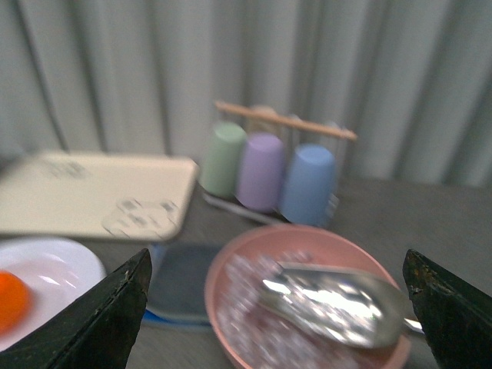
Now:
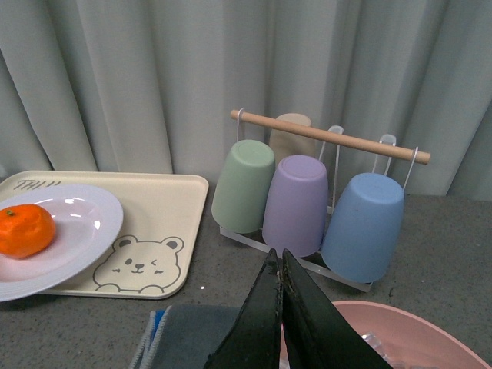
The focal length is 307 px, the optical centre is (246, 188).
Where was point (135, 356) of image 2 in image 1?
hidden
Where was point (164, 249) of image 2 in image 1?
[161, 210]
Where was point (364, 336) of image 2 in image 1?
[300, 251]
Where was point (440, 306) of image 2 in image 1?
[368, 249]
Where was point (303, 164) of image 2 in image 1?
[266, 140]
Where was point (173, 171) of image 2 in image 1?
[169, 153]
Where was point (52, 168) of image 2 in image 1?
[66, 147]
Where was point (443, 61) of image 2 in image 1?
[382, 69]
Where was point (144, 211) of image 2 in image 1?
[145, 183]
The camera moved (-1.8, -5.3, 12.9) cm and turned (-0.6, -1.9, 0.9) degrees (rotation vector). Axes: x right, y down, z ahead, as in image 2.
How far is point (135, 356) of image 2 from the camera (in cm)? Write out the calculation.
Same point in image 1: hidden, so can't triangulate
Depth by eye ≈ 31.7 cm
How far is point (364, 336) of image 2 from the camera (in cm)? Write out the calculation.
Same point in image 1: (300, 251)
Lens distortion: small
Without the rotation = (300, 251) rotated by (0.6, 1.9, -0.9) degrees = (311, 247)
Parallax in y = 247 - 336 = -89 px
Pixels from centre = 247 - 188 = 59 px
Depth = (focal length * move down - pixels from centre * move ahead) / parallax = (307 * (-5.3) - 59 * 12.9) / (-89) = (-1627.1 - 761.1) / (-89) = -2388.2 / (-89) = 26.8 cm
